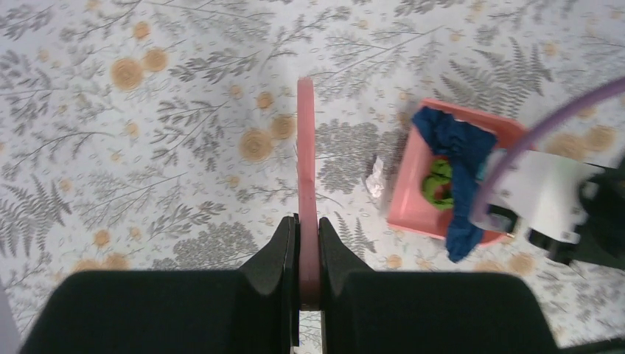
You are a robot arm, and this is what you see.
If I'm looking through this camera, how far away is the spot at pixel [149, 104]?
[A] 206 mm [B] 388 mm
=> B
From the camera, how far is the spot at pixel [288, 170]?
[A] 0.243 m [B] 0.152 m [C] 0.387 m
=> C
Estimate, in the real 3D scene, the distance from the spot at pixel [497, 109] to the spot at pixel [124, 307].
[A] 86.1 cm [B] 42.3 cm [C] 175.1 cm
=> B
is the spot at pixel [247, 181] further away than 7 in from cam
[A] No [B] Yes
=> B
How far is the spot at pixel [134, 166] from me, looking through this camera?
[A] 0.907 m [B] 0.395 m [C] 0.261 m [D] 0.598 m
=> B
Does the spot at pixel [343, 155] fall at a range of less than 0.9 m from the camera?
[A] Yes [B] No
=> A
